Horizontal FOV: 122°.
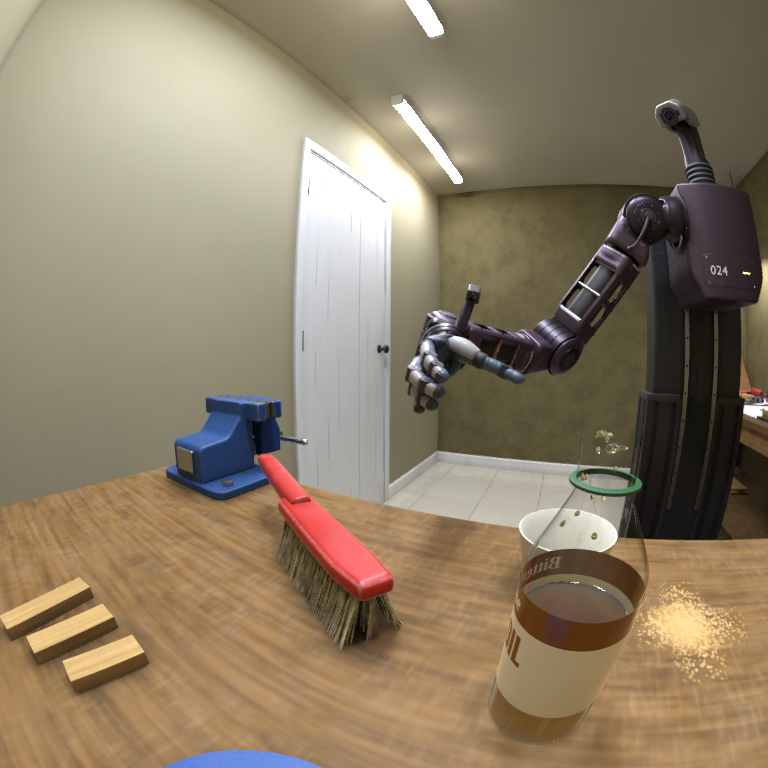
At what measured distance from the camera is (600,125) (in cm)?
158.8

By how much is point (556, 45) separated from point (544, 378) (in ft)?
7.87

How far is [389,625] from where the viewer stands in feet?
0.76

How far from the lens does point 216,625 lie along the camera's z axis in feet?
0.69

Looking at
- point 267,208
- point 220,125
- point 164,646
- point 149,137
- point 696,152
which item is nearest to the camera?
point 164,646

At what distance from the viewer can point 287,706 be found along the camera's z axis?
0.481 feet

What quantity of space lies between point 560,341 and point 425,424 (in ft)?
7.95

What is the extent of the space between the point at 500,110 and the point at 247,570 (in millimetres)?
2429

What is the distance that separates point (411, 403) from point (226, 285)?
5.799ft

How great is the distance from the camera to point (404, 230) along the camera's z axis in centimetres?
245.4

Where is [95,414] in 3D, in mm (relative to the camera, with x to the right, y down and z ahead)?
(-793, 84, 772)

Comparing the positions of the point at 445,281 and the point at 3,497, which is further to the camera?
the point at 445,281

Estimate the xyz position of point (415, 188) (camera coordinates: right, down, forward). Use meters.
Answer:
(0.253, -1.567, 2.608)

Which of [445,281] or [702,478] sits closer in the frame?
[702,478]

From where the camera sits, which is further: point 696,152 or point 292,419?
point 292,419

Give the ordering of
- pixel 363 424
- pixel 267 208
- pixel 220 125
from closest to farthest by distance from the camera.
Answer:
pixel 220 125 → pixel 267 208 → pixel 363 424

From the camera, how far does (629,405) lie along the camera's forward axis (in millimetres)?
2459

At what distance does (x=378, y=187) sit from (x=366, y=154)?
236 mm

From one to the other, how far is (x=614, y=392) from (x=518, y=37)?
8.359 ft

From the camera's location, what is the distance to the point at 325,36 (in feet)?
3.63

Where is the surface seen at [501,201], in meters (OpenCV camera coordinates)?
(1.038, -1.612, 2.805)

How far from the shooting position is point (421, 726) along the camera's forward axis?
0.446ft

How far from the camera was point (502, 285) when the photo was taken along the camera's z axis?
288.7 cm
